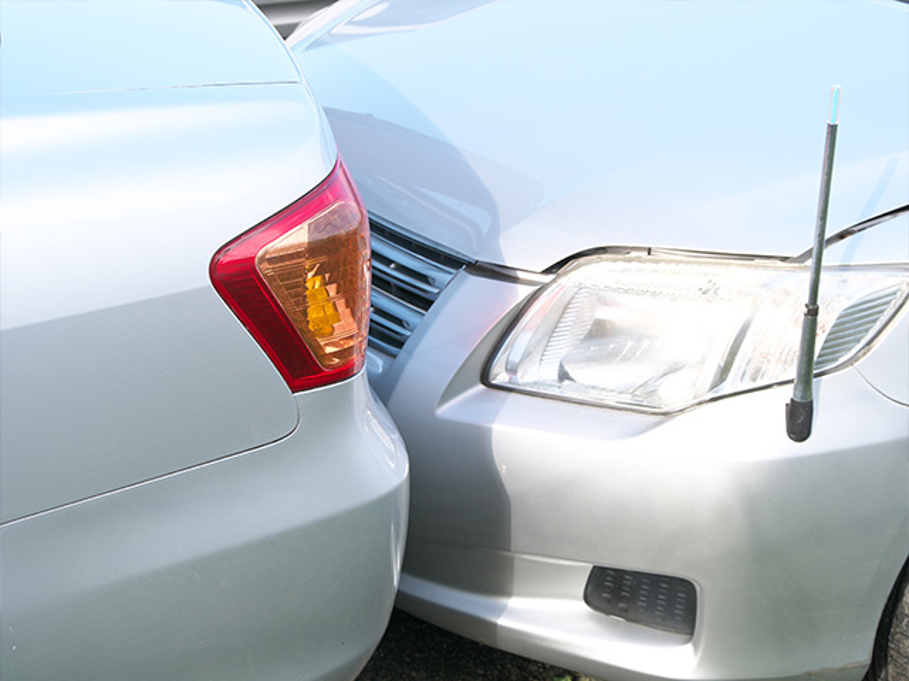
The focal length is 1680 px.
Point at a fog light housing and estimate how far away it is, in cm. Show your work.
Location: (644, 599)
Edges: (587, 585), (696, 612)
Size in the image = √((696 - 587)² + (612 - 585)²) = 112 px
Physical size ≈ 17.9 cm
Depth = focal length × physical size / size in the image = 1680 × 17.9 / 112 = 268.5 cm
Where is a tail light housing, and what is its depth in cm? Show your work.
Location: (304, 284)
Edges: (298, 389), (338, 162)
Size in the image = √((338 - 298)² + (389 - 162)²) = 230 px
Physical size ≈ 30.4 cm
Depth = focal length × physical size / size in the image = 1680 × 30.4 / 230 = 222.1 cm
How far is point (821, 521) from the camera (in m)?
2.51
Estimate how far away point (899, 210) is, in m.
2.58
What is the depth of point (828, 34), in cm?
293.0
